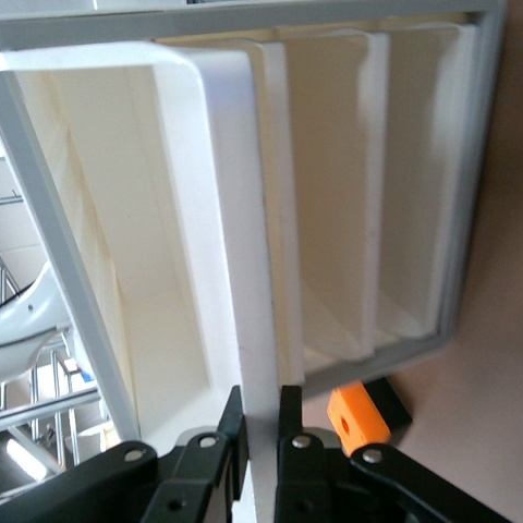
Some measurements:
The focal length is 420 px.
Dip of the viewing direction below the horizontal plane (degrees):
16°
